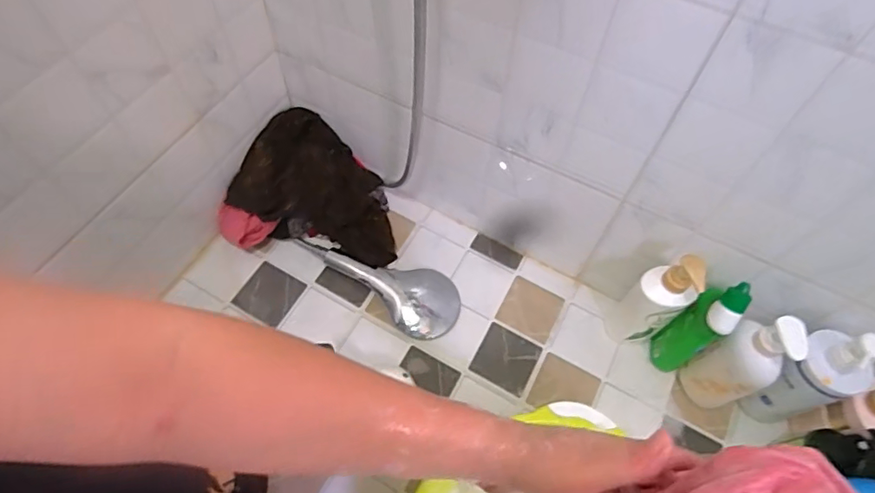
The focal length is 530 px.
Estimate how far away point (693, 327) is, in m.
0.750
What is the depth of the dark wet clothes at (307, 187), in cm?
95.3
